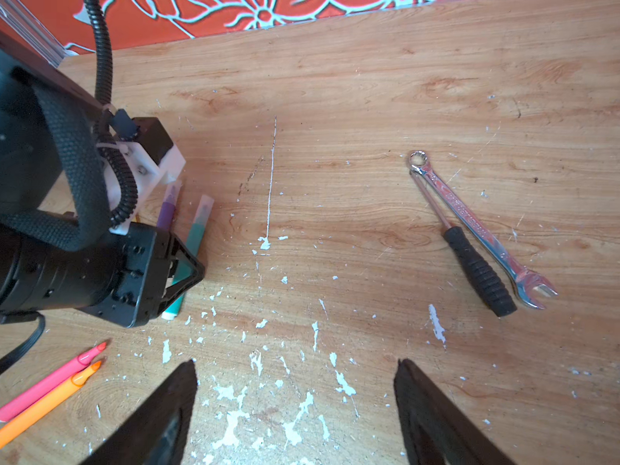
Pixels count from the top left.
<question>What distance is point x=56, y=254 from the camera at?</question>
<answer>14.7 cm</answer>
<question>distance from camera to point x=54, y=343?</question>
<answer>28.4 cm</answer>
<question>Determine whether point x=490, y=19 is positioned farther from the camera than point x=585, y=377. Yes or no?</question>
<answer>yes</answer>
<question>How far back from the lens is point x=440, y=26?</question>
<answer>35.6 cm</answer>
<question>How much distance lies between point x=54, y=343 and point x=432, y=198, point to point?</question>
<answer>43.9 cm</answer>
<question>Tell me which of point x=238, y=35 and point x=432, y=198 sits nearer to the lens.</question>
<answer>point x=432, y=198</answer>
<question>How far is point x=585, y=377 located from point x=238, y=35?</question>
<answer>58.1 cm</answer>
